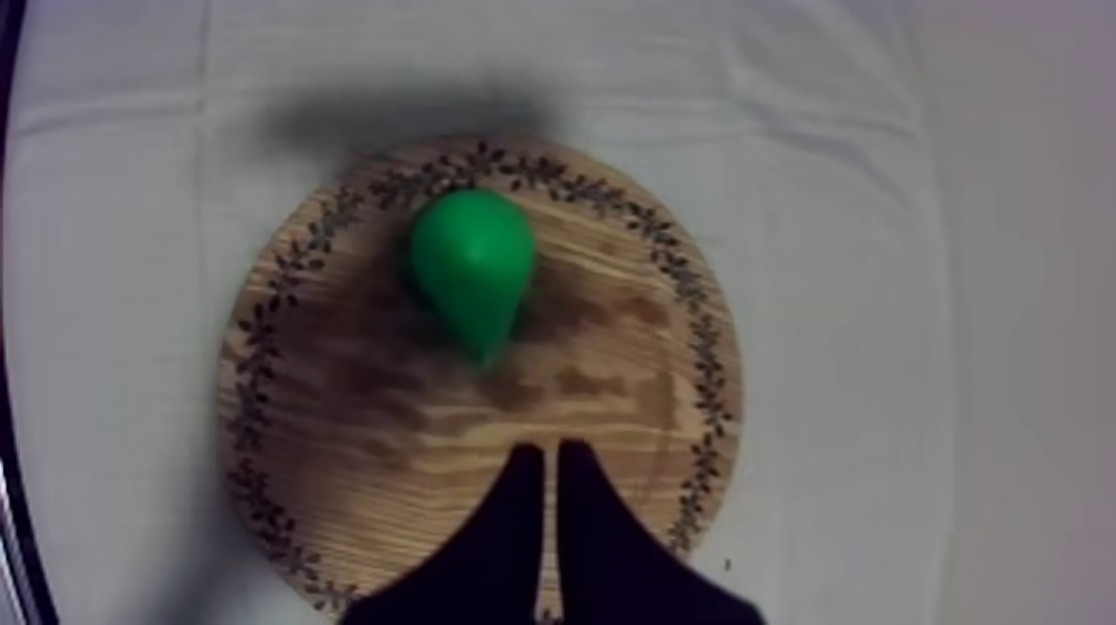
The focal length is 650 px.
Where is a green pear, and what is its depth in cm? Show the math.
Pixel: (472, 266)
Endpoints: (433, 201), (517, 312)
Size in pixels = sqrt((517 - 433)^2 + (312 - 201)^2) = 139 px
Actual size: about 6.8 cm
Depth = focal length * actual size / size in pixels = 650 * 6.8 / 139 = 31.8 cm
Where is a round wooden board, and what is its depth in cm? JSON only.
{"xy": [648, 416], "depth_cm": 38.4}
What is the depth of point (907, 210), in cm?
46.2
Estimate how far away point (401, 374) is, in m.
0.34
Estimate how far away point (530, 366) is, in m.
0.36
